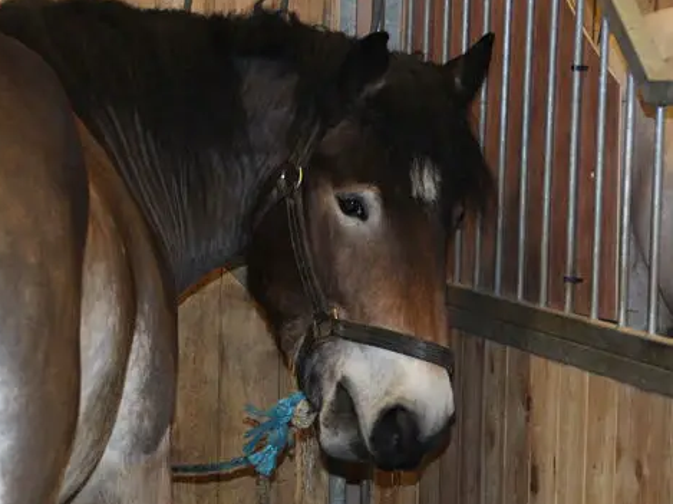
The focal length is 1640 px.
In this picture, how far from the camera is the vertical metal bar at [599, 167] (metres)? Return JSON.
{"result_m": 3.00}
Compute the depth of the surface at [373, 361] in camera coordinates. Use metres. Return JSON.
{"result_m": 2.87}
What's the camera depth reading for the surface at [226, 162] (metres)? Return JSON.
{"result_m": 2.96}
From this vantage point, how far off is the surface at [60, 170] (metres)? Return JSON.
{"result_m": 2.31}
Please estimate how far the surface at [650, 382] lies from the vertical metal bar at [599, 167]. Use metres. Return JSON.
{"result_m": 0.43}
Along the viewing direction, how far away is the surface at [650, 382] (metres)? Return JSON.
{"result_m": 2.80}
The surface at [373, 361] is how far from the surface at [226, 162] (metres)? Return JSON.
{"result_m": 0.45}
